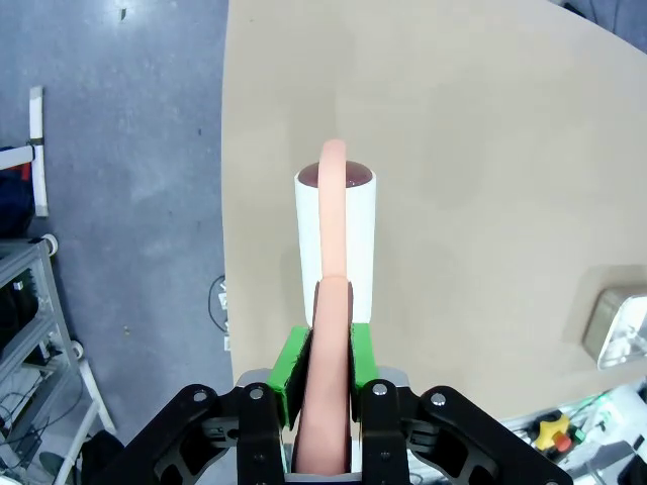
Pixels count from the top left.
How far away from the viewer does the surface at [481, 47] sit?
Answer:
316 mm
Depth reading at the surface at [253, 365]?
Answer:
409 mm
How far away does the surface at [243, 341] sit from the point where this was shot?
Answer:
397 mm
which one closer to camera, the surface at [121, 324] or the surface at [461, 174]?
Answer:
the surface at [461, 174]
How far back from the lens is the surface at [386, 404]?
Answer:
96 mm
